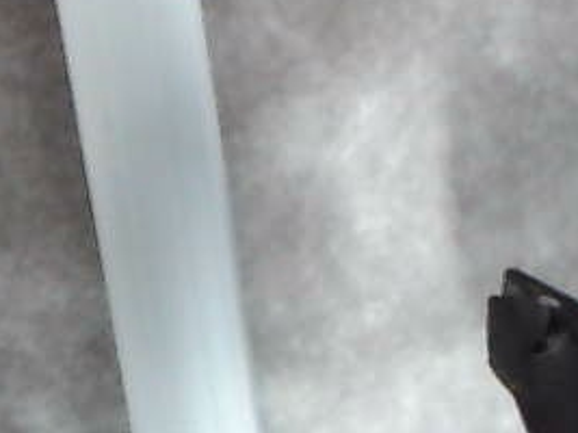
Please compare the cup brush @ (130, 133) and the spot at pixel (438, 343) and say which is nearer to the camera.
the cup brush @ (130, 133)
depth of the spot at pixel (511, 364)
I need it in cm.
~13.6 centimetres
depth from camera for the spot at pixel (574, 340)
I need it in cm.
~11.8 centimetres
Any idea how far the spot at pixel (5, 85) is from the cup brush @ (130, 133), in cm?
~2.5 centimetres
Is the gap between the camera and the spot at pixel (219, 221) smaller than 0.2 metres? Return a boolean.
true
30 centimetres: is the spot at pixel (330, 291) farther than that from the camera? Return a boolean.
false
